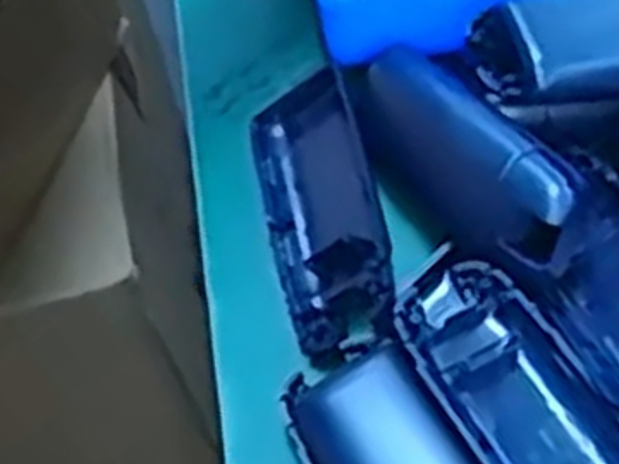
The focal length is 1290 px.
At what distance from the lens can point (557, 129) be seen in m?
0.462

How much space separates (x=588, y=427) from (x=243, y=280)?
0.140 meters

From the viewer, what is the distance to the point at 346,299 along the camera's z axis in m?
0.440

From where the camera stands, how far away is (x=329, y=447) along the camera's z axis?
403mm

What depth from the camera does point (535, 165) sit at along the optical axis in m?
0.409

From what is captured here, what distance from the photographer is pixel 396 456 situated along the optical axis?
0.394 m

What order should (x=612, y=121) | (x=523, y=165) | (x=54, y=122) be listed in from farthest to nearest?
(x=54, y=122), (x=612, y=121), (x=523, y=165)

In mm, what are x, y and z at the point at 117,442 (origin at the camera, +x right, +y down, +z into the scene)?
(-171, 189, 1199)

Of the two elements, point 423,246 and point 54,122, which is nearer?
point 423,246

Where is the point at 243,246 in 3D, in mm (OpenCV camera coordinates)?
(-24, 5, 477)

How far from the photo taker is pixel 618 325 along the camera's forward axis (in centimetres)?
41.8

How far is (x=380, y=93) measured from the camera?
46.7 centimetres

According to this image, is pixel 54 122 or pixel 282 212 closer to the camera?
pixel 282 212

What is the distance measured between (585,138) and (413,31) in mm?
74

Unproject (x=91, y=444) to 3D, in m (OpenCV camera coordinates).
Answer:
(-0.194, 0.191, 1.202)

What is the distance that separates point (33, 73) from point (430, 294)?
47.0 cm

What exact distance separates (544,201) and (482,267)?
0.031 m

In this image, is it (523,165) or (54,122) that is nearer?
(523,165)

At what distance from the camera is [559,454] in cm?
39.4

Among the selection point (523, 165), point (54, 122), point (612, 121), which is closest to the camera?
point (523, 165)

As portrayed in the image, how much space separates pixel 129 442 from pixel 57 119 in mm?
420

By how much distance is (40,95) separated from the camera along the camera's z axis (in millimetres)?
854

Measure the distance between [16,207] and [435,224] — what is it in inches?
18.43
